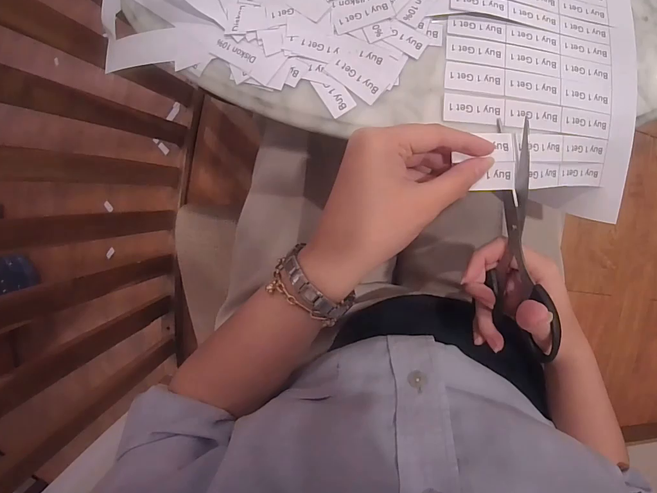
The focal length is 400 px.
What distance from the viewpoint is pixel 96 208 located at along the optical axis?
46.59 inches

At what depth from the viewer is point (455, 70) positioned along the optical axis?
0.223m

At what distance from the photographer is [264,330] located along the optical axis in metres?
0.231

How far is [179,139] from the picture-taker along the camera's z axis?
3.113 feet

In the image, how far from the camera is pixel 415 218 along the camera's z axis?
19.8 cm

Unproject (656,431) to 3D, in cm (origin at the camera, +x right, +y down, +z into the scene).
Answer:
(111.0, 67.7, 91.5)

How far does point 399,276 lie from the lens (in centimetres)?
40.9

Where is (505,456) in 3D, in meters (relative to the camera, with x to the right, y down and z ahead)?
(0.094, 0.120, 0.183)

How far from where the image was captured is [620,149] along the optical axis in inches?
8.40

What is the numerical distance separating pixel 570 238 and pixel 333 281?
0.884 metres

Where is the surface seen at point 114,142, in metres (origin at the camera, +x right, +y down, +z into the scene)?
(-0.753, -0.344, 1.187)

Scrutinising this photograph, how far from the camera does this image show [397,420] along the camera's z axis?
0.209 metres

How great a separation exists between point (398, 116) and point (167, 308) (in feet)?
3.041

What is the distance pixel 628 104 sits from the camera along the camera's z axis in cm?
20.0
